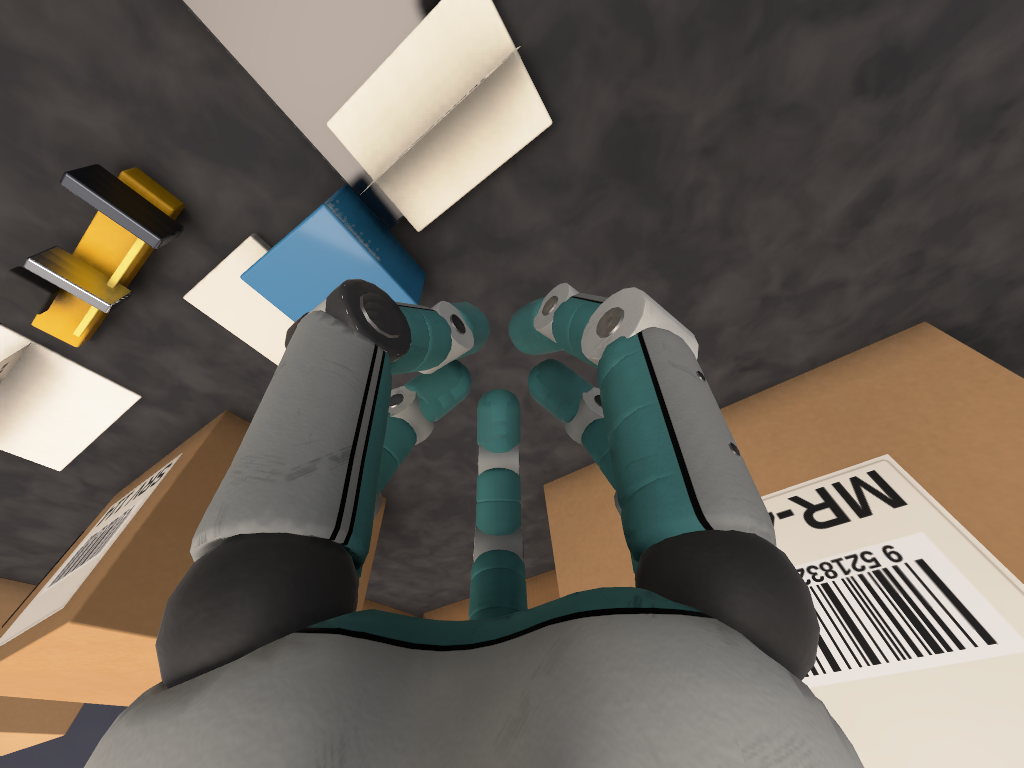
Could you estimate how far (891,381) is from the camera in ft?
1.281

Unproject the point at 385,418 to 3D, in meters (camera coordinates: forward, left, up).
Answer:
(0.063, 0.022, -0.006)

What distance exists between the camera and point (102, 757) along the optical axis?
0.029m

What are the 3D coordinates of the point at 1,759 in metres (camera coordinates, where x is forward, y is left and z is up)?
(1.163, 1.625, -1.195)

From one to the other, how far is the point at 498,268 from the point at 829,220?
0.300 metres

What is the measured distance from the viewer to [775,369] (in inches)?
17.44

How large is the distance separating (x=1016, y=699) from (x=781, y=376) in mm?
303

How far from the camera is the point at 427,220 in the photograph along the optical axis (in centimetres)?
29.5

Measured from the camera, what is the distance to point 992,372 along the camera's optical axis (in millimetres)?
348

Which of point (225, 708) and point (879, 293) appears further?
point (879, 293)

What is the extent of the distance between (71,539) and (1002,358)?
1.365 meters

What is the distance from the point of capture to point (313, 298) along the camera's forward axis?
282 millimetres

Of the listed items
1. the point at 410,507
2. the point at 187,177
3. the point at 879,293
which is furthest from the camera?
the point at 410,507

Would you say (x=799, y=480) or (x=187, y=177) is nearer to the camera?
(x=187, y=177)

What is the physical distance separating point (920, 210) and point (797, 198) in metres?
0.121

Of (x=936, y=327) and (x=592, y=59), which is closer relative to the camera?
(x=592, y=59)

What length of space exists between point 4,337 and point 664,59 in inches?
24.54

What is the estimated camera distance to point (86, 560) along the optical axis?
1.177 feet

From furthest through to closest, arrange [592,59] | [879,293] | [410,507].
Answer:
[410,507] > [879,293] > [592,59]

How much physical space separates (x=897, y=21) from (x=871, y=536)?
392mm

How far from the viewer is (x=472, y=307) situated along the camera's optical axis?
12.3 centimetres

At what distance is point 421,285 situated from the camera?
31.5 centimetres

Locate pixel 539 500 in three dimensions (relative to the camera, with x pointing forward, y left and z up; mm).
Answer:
(605, -45, -193)
